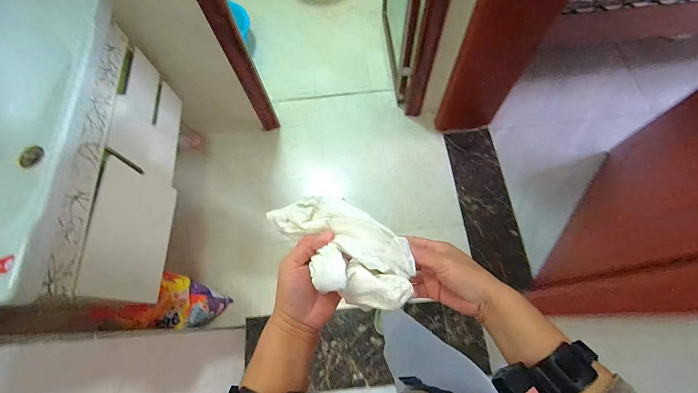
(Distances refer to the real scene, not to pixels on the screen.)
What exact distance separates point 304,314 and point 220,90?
4.833 ft

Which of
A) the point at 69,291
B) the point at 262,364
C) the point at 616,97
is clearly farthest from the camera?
the point at 616,97

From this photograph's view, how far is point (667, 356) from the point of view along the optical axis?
47.3 cm

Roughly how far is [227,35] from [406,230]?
1064 millimetres

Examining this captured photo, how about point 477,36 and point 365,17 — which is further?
point 365,17

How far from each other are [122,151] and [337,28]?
1617 mm

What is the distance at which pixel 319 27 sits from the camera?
2080 millimetres

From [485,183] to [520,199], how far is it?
48.2 cm

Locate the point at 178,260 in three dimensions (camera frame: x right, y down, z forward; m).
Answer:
(-0.775, 0.291, 1.427)

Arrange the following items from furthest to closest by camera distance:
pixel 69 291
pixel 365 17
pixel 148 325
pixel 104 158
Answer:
1. pixel 365 17
2. pixel 148 325
3. pixel 104 158
4. pixel 69 291

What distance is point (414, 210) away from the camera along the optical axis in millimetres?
1478

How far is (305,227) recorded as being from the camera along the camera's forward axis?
1.095ft

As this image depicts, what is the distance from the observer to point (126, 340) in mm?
664

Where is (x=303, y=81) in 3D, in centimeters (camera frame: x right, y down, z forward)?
(-28.1, -71.1, 194.1)

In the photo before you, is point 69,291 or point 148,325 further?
point 148,325

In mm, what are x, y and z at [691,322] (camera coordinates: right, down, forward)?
(476, 174, 435)

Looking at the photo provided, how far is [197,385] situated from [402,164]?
119.6 cm

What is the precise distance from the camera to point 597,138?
159.3 centimetres

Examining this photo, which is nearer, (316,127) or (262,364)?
(262,364)

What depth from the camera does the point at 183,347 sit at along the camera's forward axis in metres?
0.836

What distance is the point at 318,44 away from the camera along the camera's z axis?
2.045 m

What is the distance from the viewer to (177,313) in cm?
116.1

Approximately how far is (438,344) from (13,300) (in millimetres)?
813
